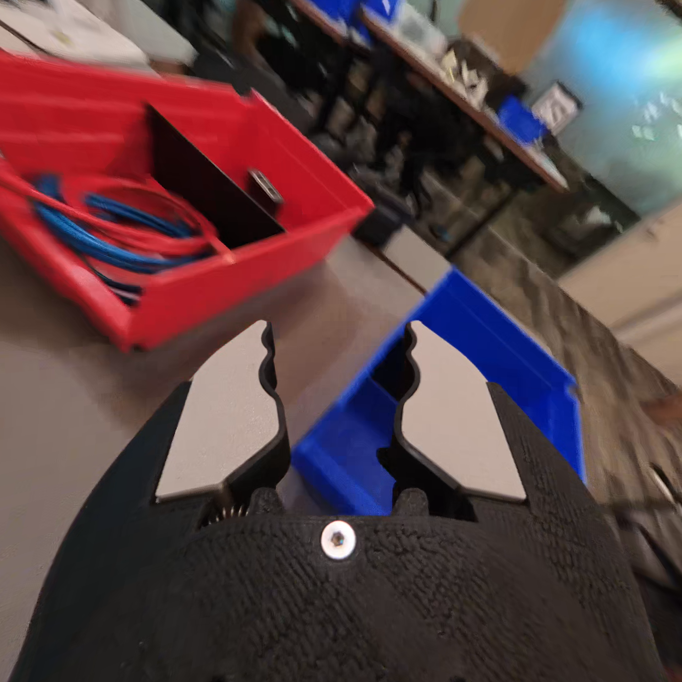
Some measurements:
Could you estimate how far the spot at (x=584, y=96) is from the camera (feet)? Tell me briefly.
It's about 8.4 feet away.
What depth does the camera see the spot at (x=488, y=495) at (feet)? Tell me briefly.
Around 0.2 feet.
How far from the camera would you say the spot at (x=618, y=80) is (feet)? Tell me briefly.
About 8.0 feet from the camera.
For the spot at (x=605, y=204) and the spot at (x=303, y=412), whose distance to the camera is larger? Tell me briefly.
It would be the spot at (x=605, y=204).
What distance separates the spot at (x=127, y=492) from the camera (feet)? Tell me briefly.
0.2 feet from the camera.
